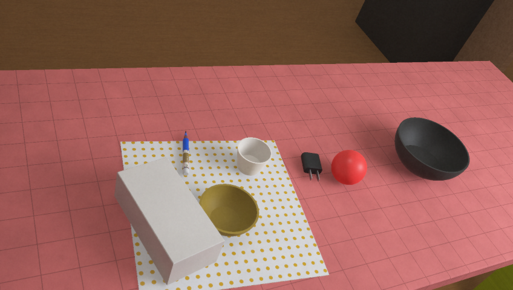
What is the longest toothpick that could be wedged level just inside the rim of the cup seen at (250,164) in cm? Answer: 5.0
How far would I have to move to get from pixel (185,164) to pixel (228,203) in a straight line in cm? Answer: 8.9
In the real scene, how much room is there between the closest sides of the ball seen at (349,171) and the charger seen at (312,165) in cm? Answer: 1.4
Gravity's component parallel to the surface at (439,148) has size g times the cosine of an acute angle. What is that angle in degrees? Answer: 39
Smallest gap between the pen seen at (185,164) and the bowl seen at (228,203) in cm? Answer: 5.3
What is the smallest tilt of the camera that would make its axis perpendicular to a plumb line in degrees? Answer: 43
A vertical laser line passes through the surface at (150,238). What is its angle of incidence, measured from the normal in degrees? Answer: 90
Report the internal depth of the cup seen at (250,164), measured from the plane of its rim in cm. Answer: 3.0
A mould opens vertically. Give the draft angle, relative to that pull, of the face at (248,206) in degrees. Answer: 28
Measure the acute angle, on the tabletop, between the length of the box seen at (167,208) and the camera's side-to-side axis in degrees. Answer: 54
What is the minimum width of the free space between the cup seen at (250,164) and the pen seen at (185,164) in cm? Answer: 7.3
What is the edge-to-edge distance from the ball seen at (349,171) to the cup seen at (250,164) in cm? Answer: 10.6
